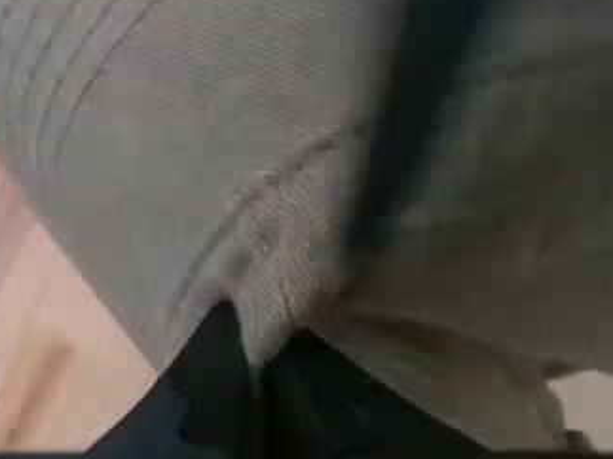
**Question:** So how far away from us is the spot at 572,95 in this picture? In inches, please.
**Answer:** 3.9 inches

**Question:** What's the camera's distance to the spot at 192,293? In inches, please.
**Answer:** 4.0 inches

**Question:** distance camera the spot at 95,57
In inches, please.
**Answer:** 4.0 inches

**Question:** Tell me how far into the scene the spot at 234,384 sits, measured from the camera. In inches, please.
**Answer:** 2.9 inches

**Question:** The spot at 192,293 to the spot at 448,357, how far? In inches, please.
**Answer:** 2.0 inches

**Question:** Depth of the spot at 448,357 from the viewer? In inches, please.
**Answer:** 4.7 inches

**Question:** I want to know how far the spot at 564,184 is from the camera. In inches, please.
**Answer:** 4.1 inches

